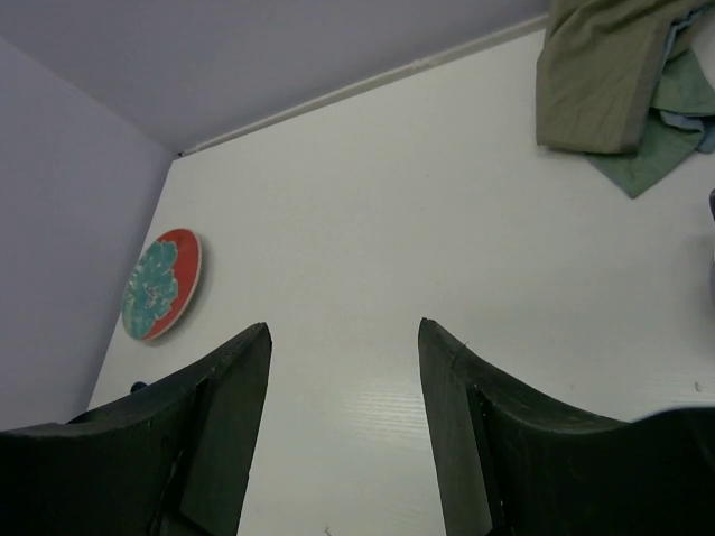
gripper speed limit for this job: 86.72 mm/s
Which has the larger depth value, the spot at <188, 338> or the spot at <373, 479>? Reply in plain English. Answer: It's the spot at <188, 338>.
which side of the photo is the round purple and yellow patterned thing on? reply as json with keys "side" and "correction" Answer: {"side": "left", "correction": "the round patterned thing is red and teal, not purple and yellow"}
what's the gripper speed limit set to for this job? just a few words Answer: 86.72 mm/s
At what distance from the camera does the teal cloth at pixel <666, 134> appear? Reply in plain English. Answer: Depth: 0.410 m.
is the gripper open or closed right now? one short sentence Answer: the gripper is open.
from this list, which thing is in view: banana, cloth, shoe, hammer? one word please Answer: cloth
